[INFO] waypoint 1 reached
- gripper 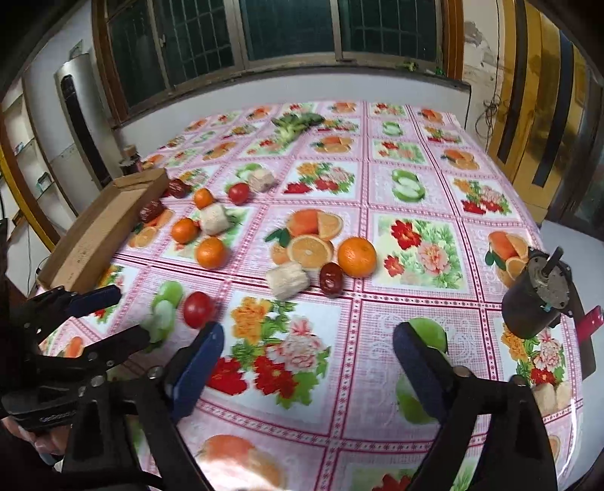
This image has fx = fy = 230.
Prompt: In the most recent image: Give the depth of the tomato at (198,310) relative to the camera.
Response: ~17.5 centimeters

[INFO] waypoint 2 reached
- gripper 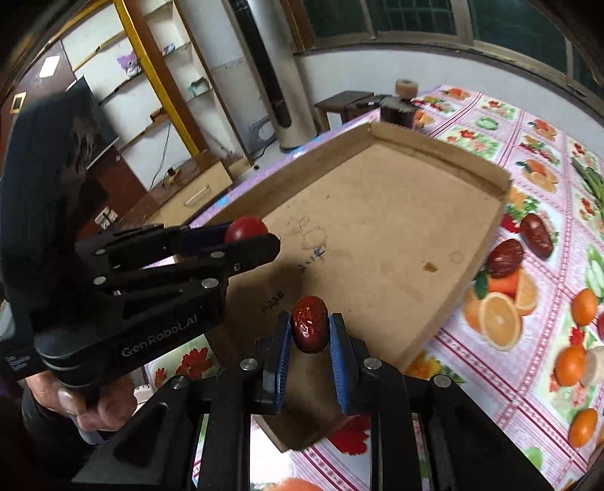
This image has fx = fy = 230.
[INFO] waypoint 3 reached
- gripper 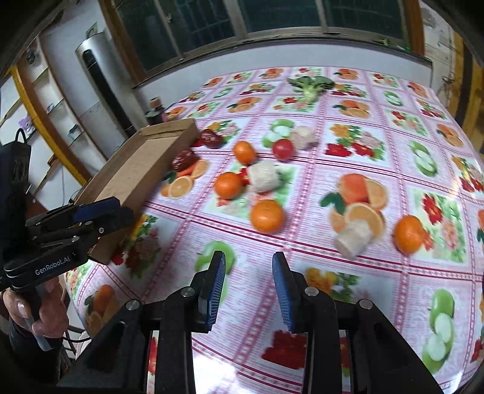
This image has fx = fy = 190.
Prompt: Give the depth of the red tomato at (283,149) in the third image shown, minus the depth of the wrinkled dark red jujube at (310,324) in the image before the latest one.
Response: 11.4 centimeters

